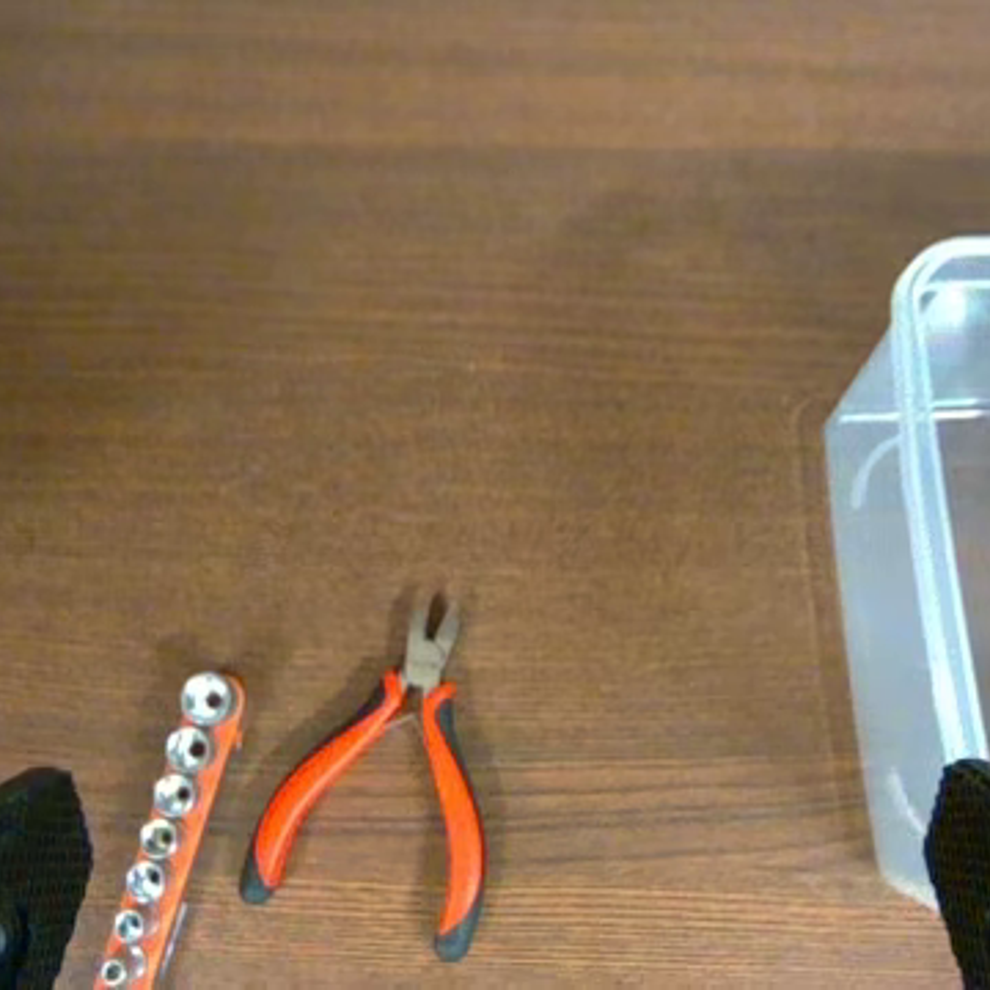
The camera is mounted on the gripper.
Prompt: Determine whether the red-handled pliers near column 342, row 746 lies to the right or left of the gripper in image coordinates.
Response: left

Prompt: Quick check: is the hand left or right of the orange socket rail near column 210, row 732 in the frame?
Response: right

